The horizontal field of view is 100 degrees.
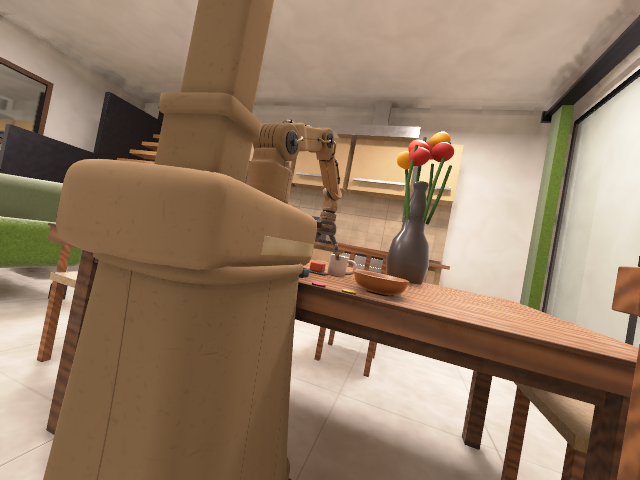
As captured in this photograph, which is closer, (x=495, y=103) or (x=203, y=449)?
(x=203, y=449)

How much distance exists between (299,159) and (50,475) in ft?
12.555

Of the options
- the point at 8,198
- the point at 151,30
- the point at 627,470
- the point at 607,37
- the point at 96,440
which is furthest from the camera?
the point at 151,30

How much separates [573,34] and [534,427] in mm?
3059

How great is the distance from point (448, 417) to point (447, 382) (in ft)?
1.775

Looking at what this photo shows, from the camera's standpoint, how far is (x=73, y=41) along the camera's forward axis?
370.5cm

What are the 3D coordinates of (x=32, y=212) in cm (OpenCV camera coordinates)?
(-250.5, -24.0, 234.3)

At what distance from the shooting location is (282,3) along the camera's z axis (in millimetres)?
2487

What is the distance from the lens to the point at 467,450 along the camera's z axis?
1.338 meters

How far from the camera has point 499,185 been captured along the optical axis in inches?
133.81

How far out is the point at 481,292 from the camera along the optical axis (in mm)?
3373

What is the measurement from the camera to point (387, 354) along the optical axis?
2453 millimetres

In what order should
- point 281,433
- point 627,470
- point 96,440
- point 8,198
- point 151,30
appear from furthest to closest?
point 151,30 → point 8,198 → point 281,433 → point 96,440 → point 627,470

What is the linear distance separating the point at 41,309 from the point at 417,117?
176.31 inches

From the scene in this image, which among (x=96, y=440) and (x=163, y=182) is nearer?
(x=163, y=182)

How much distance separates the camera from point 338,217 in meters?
3.942

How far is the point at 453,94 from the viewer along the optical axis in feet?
10.914

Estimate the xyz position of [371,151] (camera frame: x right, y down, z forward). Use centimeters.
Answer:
(68.8, -118.2, 359.3)

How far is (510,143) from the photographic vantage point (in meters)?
3.396

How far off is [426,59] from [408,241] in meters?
2.600

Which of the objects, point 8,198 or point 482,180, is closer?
point 8,198

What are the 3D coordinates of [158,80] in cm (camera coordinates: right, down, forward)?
(-260.9, -257.7, 434.5)

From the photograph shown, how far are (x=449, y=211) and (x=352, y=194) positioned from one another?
1312 millimetres
